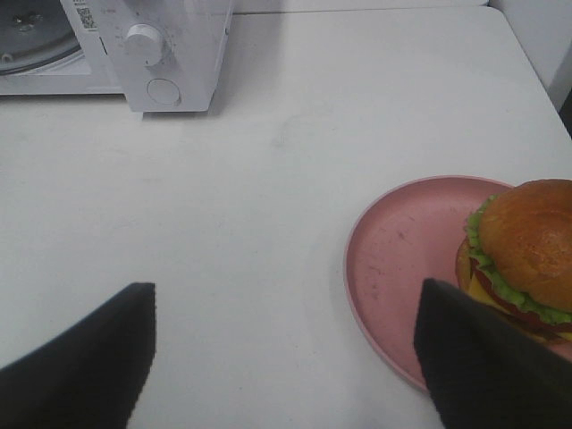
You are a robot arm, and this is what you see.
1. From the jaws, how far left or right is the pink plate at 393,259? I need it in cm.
9.8 centimeters right
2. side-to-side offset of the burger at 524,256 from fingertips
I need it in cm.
14.5 centimeters right
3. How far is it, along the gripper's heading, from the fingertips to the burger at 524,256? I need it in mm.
about 133 millimeters
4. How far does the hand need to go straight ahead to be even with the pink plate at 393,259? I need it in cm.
about 23.8 centimeters
